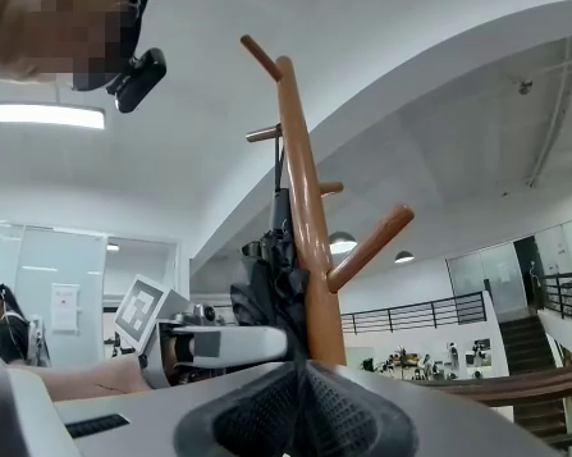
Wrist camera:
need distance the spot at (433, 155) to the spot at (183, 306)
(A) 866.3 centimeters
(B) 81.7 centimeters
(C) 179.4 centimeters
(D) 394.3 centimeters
(D) 394.3 centimeters

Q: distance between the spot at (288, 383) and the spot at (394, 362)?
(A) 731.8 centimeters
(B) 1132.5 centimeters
(A) 731.8 centimeters

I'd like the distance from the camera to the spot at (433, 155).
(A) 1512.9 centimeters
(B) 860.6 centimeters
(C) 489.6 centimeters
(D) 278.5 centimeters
(D) 278.5 centimeters

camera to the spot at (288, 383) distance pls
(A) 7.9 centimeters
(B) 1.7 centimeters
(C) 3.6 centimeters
(A) 7.9 centimeters

